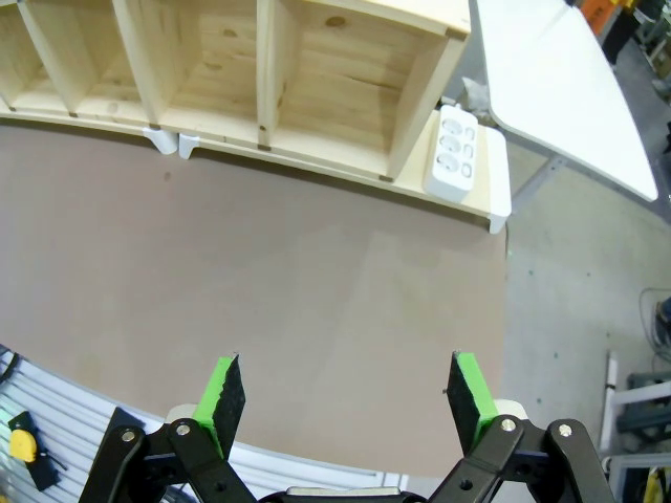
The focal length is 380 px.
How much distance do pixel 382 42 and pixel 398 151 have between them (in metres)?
0.192

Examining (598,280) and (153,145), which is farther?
(598,280)

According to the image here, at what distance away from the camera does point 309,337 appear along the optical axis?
51.8 centimetres

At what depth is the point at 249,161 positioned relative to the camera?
1.991 ft

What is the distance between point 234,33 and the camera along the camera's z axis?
546 millimetres

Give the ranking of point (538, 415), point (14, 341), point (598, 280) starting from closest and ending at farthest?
1. point (14, 341)
2. point (538, 415)
3. point (598, 280)

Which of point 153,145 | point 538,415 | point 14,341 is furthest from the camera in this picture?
point 538,415

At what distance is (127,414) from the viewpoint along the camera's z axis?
524 mm

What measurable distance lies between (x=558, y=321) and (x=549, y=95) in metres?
1.219

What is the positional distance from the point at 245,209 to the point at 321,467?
41.5 centimetres

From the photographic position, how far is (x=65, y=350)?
447mm

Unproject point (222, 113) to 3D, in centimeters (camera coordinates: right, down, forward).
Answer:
(-17.9, -23.1, 55.3)

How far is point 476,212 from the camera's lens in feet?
1.945

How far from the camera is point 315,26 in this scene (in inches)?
20.32

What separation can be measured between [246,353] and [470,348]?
1.087 ft

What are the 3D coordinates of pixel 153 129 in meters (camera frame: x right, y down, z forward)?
(-0.296, -0.211, 0.542)

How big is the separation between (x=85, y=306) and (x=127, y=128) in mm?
296

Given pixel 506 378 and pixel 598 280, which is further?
pixel 598 280

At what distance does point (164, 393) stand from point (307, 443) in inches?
8.08

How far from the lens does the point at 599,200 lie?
2042 millimetres

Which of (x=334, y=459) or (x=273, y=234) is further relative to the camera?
(x=273, y=234)

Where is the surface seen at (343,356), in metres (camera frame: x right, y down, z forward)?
(0.010, 0.135, 0.515)

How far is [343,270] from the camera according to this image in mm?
564
